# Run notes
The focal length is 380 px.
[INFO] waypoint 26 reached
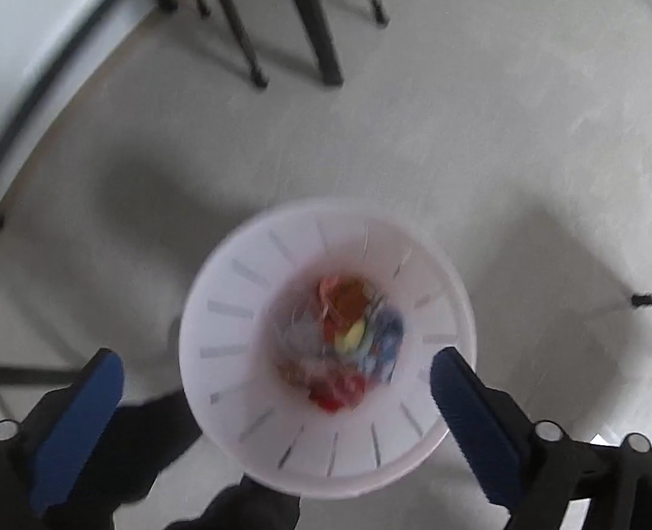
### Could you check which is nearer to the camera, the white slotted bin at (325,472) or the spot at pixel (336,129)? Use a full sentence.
Between the spot at pixel (336,129) and the white slotted bin at (325,472), the nearer to the camera turns out to be the white slotted bin at (325,472).

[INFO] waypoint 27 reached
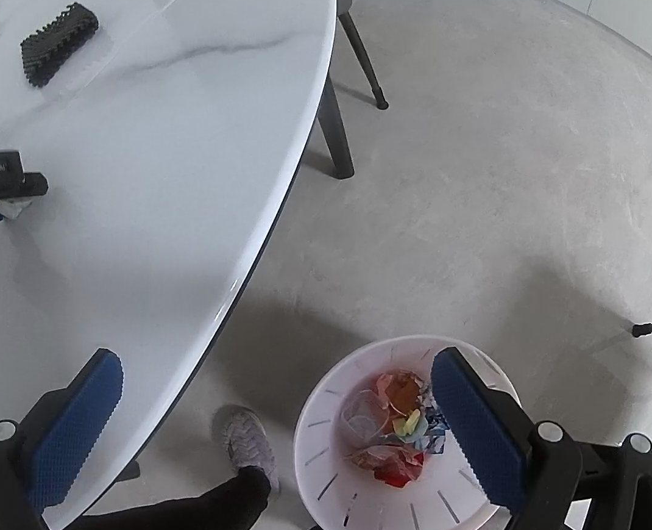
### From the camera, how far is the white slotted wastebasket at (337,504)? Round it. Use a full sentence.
The z-distance from the camera to the white slotted wastebasket at (337,504) is 0.39 m.

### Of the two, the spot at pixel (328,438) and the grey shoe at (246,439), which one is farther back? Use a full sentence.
Comparing how far the spot at pixel (328,438) and the grey shoe at (246,439) are from the camera, the farther is the grey shoe at (246,439).

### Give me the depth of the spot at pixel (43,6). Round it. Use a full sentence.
In this image, the depth of the spot at pixel (43,6) is roughly 0.36 m.

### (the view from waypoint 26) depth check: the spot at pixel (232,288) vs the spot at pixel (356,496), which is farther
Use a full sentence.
Out of the spot at pixel (232,288) and the spot at pixel (356,496), the one further from the camera is the spot at pixel (356,496).

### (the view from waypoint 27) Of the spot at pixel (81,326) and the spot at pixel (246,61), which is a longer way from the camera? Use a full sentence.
Of the spot at pixel (81,326) and the spot at pixel (246,61), the one with the larger depth is the spot at pixel (246,61).

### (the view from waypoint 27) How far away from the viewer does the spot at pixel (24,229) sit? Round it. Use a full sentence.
The depth of the spot at pixel (24,229) is 0.22 m.

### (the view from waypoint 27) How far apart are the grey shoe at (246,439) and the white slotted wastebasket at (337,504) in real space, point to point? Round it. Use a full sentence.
The Euclidean distance from the grey shoe at (246,439) to the white slotted wastebasket at (337,504) measures 0.52 m.

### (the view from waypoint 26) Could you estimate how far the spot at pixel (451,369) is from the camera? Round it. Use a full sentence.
Measured from the camera, the spot at pixel (451,369) is 0.10 m away.

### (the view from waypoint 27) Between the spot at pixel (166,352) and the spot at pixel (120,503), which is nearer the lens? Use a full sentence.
Of the two, the spot at pixel (120,503) and the spot at pixel (166,352), the one nearest the camera is the spot at pixel (166,352).

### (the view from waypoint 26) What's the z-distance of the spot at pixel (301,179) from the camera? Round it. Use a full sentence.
Looking through the camera, the spot at pixel (301,179) is about 0.89 m away.

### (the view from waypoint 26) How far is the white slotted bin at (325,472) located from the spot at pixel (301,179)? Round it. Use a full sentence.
As the crow flies, the white slotted bin at (325,472) to the spot at pixel (301,179) is 0.71 m.

